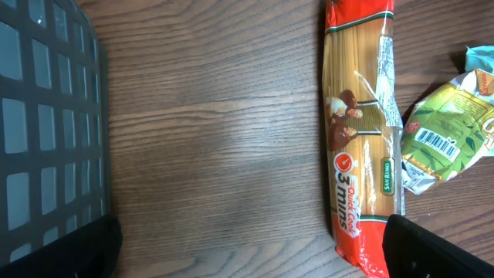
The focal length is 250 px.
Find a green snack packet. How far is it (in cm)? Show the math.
Position in the image: (448, 133)
Edge pixels: (426, 97), (471, 165)
Size in the image = √((471 − 426)² + (165 − 97)²) = 82 px
True size ≈ 7.8 cm
Depth = focal length × true size / size in the image = 250 × 7.8 / 82 = 23.8 cm
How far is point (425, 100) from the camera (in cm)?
26.4
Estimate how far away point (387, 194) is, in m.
0.214
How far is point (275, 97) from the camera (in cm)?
26.8
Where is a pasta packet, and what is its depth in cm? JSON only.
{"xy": [364, 126], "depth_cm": 22.2}
